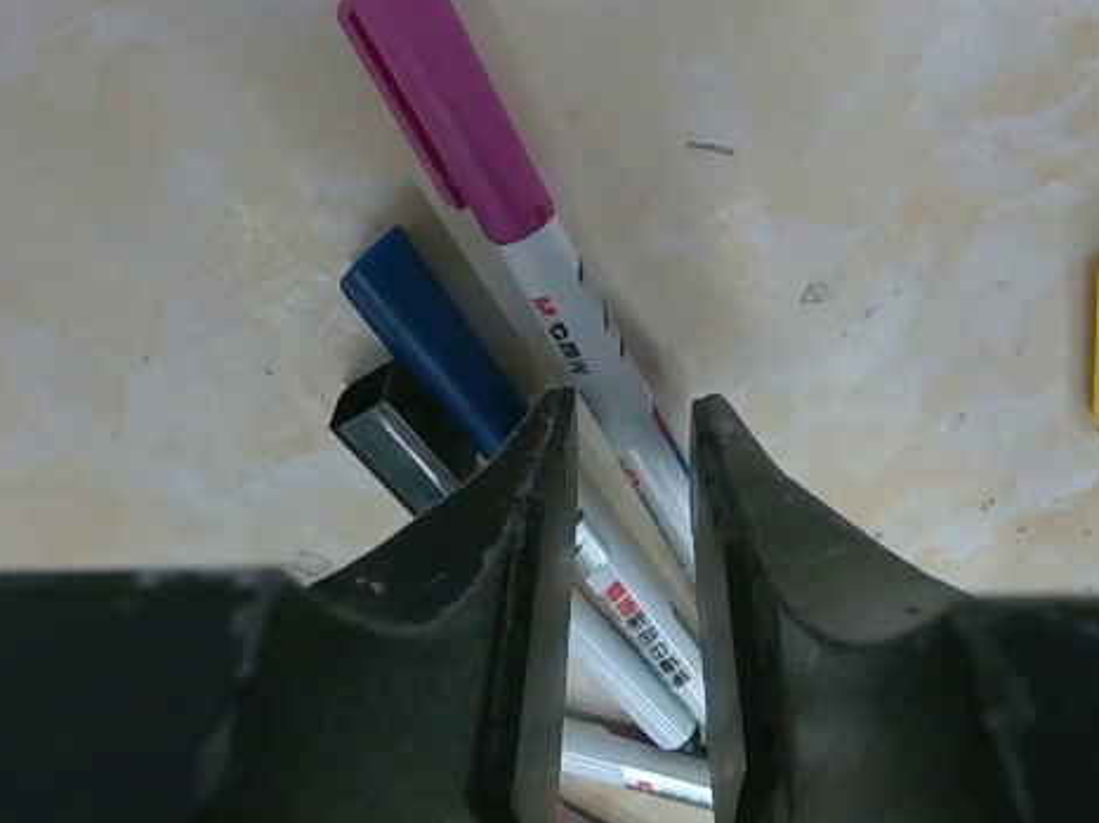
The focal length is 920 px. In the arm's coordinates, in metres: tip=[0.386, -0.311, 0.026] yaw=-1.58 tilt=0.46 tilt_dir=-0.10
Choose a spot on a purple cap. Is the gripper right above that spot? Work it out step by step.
Purple cap: at (397, 15)
Spot straight below the gripper: (638, 415)
Error right in the image: about -0.031 m
Error up in the image: about 0.064 m
Image right, in the arm's axes = (cos(yaw), sin(yaw)) = (cos(-1.58), sin(-1.58)) = (-0.009, -1.000)
Image up, in the arm's axes = (-sin(yaw), cos(yaw)) = (1.000, -0.009)
Move = error right * image right + error up * image up = -0.031 * (-0.009, -1.000) + 0.064 * (1.000, -0.009) = (0.064, 0.030) m
Goal = tip + move = (0.386, -0.311) + (0.064, 0.030) = (0.450, -0.281) m
Distance to move = sqrt(0.064^2 + 0.030^2) = 0.071 m
Lined up (within 0.02 m)? 0.071 >= 0.02, so no
